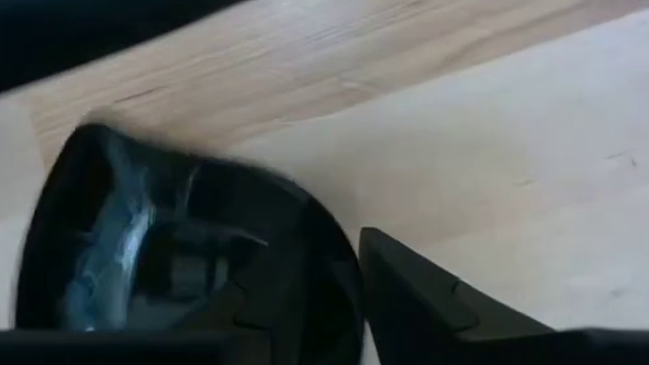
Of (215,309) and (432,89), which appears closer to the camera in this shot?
(215,309)

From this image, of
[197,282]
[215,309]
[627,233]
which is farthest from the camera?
[627,233]

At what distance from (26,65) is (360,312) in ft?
0.386

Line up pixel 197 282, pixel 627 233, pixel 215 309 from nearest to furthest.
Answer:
pixel 215 309 → pixel 197 282 → pixel 627 233

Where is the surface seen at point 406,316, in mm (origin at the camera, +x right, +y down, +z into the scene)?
(14, 24, 75)

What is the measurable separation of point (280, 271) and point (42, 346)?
0.048m

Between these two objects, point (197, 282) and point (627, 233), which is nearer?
point (197, 282)

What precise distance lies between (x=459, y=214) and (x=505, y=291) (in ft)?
0.091

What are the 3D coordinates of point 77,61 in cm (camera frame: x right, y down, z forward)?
(-7.1, -3.5, 11.5)

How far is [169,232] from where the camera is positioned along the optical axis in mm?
106

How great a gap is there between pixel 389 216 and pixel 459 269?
2.6cm

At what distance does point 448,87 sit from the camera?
4.68 inches

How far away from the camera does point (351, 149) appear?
0.121 meters

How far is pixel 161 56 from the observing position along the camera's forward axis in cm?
11.5

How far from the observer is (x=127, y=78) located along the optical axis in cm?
11.6

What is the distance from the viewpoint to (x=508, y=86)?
0.391 feet

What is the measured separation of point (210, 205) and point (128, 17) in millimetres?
59

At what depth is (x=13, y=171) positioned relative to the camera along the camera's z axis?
0.119 metres

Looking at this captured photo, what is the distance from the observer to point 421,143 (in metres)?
0.121

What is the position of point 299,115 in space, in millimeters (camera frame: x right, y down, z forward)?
(-7, -19, 119)

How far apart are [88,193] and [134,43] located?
0.044 m

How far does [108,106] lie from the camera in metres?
0.117

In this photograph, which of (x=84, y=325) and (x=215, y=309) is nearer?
(x=215, y=309)
